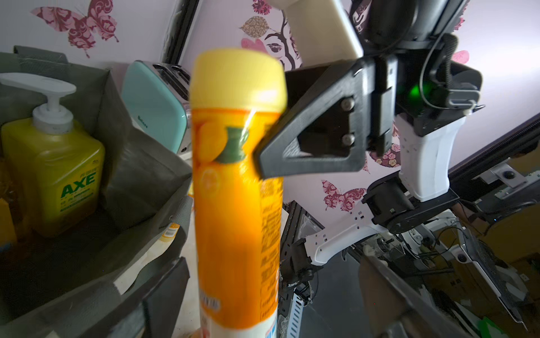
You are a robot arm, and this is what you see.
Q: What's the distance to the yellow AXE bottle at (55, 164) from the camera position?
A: 25.8 cm
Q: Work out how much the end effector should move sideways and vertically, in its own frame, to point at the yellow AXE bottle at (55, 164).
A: 29.8 cm left and 3.1 cm down
